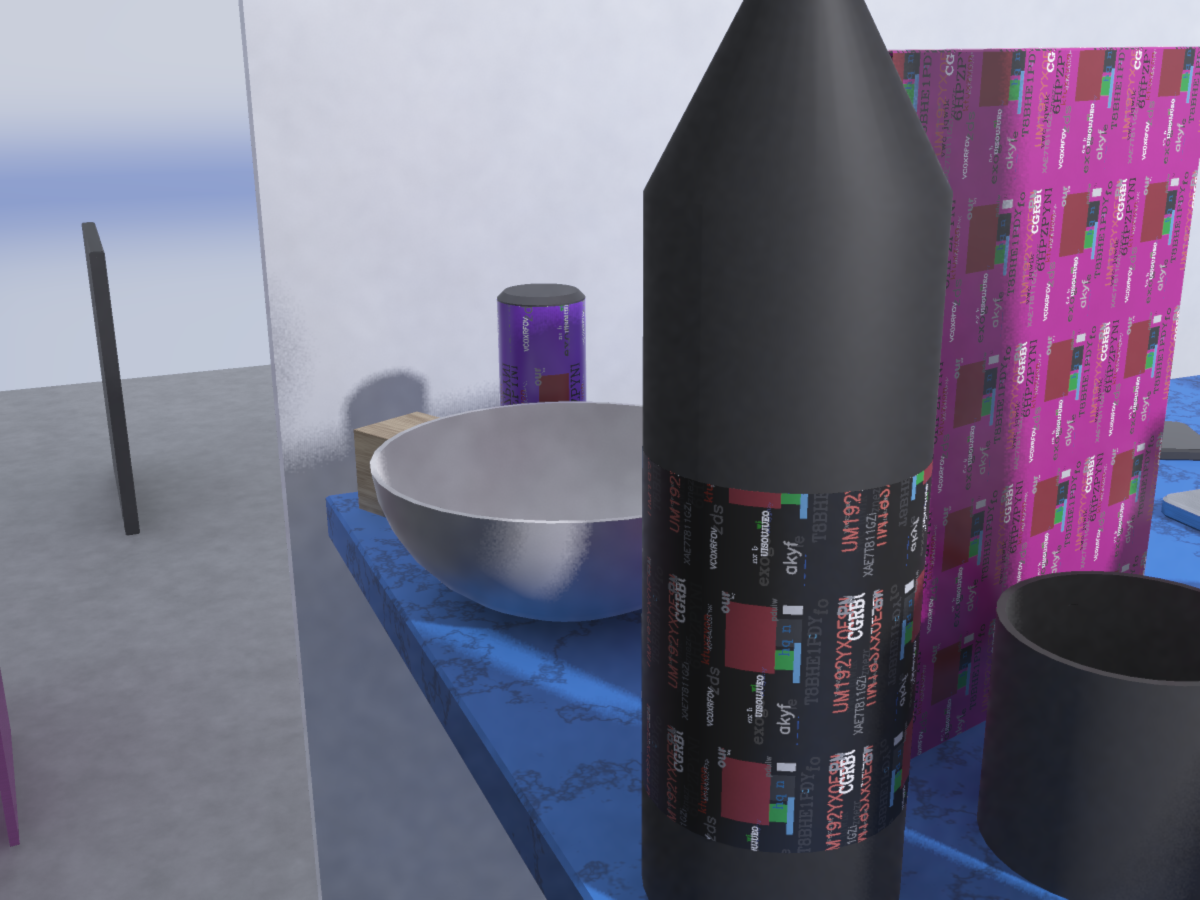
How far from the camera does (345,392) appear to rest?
902 millimetres

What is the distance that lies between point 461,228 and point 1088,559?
510 millimetres

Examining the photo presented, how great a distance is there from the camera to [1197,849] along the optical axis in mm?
408

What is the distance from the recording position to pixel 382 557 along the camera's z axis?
0.71m

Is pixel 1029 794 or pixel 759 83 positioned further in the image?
pixel 1029 794

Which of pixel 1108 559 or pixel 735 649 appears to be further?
pixel 1108 559

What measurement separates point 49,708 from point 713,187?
2326 millimetres

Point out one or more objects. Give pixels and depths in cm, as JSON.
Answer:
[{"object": "mug", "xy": [1095, 736], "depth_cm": 40.2}]

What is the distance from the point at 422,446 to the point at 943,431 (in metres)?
0.32

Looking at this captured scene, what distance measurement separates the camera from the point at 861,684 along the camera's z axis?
370 millimetres

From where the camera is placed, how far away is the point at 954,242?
444 mm

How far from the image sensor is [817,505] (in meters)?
0.35

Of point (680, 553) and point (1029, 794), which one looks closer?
point (680, 553)

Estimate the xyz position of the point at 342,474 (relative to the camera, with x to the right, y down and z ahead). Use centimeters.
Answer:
(-18.7, 1.8, 91.8)

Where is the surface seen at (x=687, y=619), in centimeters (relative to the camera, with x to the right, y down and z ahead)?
(2.6, 5.0, 37.3)

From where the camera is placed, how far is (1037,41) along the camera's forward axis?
104.9 centimetres

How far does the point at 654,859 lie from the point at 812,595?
0.384 ft

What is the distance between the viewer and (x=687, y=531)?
36.5 cm
